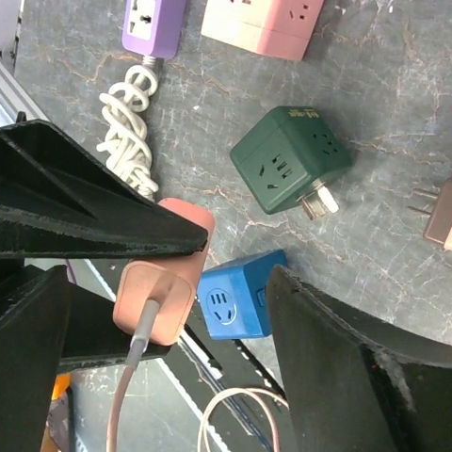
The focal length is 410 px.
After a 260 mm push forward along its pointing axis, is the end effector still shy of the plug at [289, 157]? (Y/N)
N.

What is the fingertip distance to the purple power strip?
296 mm.

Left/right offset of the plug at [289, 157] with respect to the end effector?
79 mm to the right.

